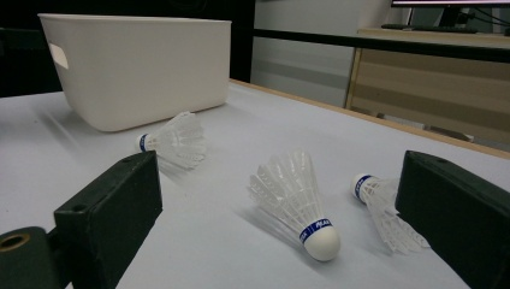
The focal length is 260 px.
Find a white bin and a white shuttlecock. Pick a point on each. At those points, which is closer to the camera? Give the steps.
White bin: pixel (142, 65), depth ≈ 35.4 cm
White shuttlecock: pixel (374, 190), depth ≈ 21.5 cm
Depths: 21.5 < 35.4
Closer: white shuttlecock
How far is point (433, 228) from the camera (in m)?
0.078
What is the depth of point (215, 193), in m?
0.255
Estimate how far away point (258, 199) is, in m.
0.222
